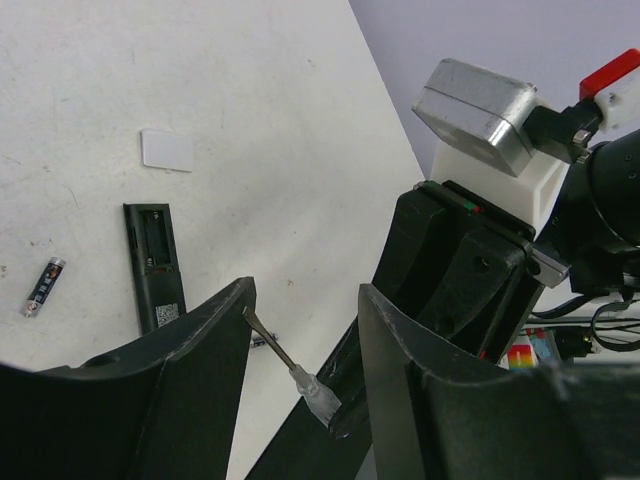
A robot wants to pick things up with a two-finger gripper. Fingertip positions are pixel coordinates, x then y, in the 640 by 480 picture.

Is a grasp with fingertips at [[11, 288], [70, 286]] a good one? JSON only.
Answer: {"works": true}

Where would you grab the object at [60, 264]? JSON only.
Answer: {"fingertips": [[16, 277], [66, 295]]}

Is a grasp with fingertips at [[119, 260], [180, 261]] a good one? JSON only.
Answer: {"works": true}

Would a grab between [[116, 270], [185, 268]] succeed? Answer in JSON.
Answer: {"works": true}

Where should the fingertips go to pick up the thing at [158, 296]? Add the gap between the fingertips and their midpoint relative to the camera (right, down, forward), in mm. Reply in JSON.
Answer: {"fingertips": [[116, 267], [184, 260]], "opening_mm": 60, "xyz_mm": [-140, 16, 332]}

